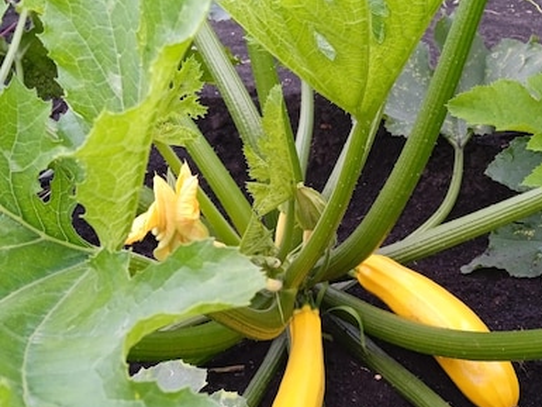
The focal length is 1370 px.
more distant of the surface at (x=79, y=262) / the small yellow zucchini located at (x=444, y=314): The small yellow zucchini located at (x=444, y=314)
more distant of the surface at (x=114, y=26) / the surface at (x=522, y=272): The surface at (x=522, y=272)
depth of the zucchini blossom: 1.099 m
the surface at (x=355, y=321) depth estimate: 1.231 m
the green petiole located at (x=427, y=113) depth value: 1.144 m
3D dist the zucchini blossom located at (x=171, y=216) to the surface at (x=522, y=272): 0.366 m
